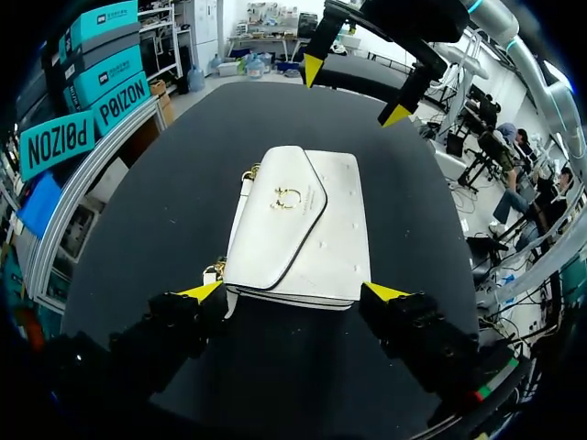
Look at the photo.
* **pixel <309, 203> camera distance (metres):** 0.210
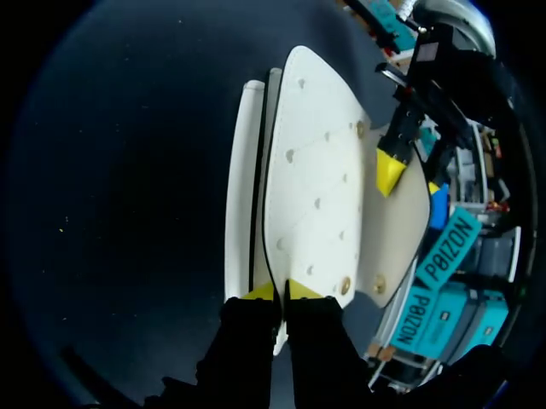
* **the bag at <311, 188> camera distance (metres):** 0.121
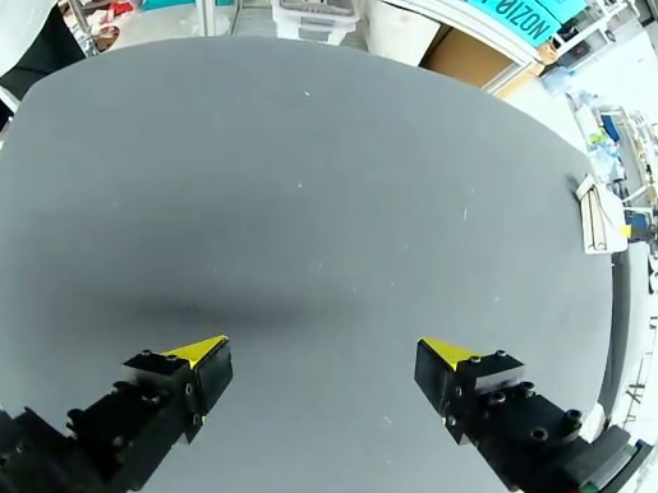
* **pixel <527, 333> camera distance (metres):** 0.270
